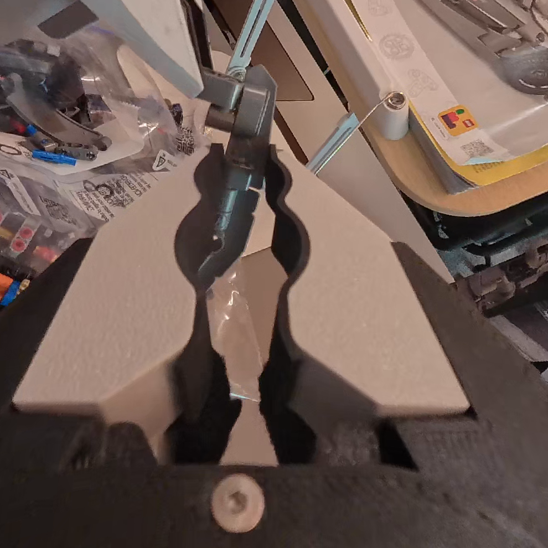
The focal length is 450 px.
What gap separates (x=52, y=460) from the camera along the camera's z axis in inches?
2.36

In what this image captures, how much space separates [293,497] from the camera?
56 millimetres

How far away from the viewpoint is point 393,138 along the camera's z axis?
0.26 m

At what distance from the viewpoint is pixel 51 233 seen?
0.24 m

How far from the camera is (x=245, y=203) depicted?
0.460ft

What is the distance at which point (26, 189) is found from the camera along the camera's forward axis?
0.653 ft

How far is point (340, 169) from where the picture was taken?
53.6 centimetres
